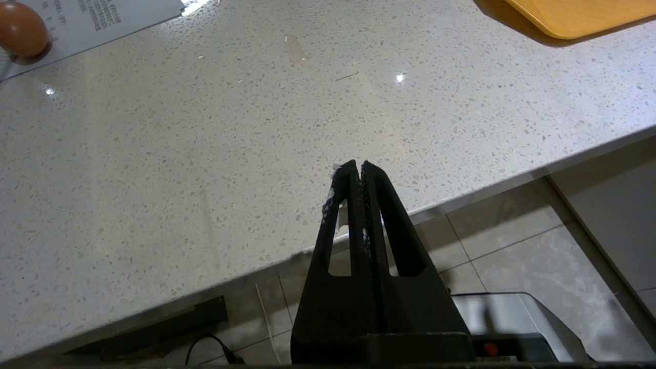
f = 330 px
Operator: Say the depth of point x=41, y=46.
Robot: About 13.1 in.
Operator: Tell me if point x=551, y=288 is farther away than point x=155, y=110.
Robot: Yes.
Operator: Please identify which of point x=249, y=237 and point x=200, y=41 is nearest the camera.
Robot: Point x=249, y=237.
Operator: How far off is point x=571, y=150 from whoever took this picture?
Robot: About 10.8 in.
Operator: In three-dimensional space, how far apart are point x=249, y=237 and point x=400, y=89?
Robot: About 7.4 in.
